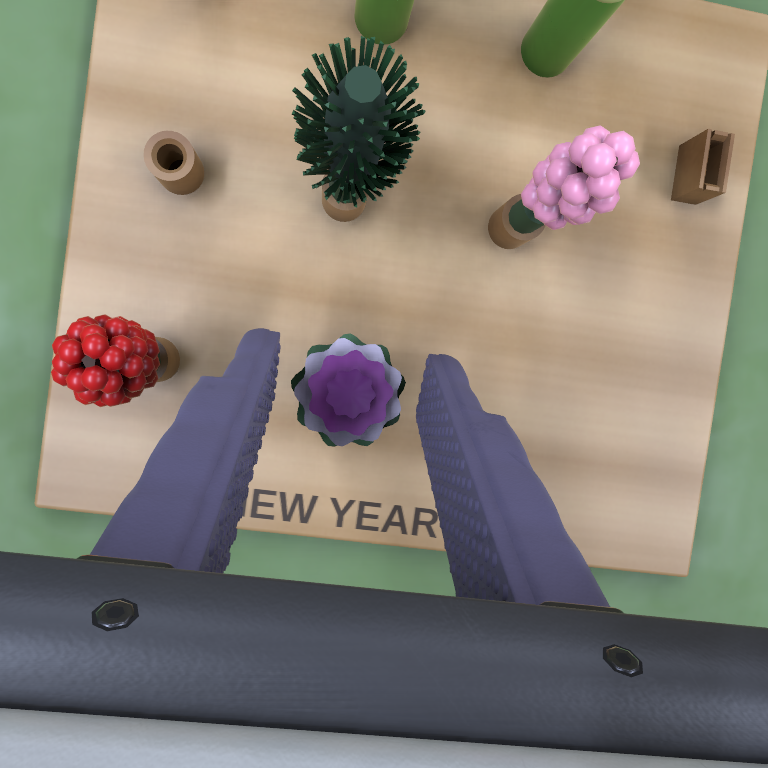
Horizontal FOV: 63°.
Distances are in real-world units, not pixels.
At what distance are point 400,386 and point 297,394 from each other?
3.5cm

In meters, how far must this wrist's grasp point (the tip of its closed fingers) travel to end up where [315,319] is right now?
0.054

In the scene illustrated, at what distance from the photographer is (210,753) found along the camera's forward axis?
5.4cm

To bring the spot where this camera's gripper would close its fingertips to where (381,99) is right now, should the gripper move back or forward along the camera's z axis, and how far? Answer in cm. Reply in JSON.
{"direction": "back", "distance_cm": 5.9}

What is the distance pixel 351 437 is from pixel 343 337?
33mm

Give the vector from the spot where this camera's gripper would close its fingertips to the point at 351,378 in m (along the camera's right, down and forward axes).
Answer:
(0.001, 0.001, -0.010)

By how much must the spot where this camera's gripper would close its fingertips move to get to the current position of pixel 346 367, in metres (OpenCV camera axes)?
(-0.001, -0.002, -0.009)

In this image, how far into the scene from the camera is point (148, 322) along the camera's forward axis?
0.247 metres

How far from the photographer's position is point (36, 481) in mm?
253

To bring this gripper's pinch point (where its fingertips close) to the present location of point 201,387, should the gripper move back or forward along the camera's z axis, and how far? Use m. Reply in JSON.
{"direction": "back", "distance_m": 0.058}

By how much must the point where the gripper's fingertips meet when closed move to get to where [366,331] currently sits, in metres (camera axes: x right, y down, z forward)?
(0.004, -0.019, 0.048)

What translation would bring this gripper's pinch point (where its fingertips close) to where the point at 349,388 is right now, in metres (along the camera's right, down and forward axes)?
(0.000, 0.004, -0.010)

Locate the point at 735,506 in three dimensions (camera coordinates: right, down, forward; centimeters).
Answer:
(16.2, 5.7, 28.6)

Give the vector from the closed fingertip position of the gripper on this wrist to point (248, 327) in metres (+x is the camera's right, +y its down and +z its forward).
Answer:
(-0.044, -0.020, 0.043)

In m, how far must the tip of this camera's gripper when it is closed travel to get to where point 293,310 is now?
0.058

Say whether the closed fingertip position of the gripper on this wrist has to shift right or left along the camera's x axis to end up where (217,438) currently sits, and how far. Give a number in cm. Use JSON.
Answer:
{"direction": "left", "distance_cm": 2.3}

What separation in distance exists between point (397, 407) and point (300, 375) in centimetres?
3.4

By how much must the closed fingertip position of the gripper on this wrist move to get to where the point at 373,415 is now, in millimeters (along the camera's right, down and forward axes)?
(8, 13, -7)

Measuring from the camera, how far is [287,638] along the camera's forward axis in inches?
2.69

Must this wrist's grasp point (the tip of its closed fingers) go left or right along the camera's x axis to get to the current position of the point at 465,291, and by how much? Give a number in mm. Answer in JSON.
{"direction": "right", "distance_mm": 45}
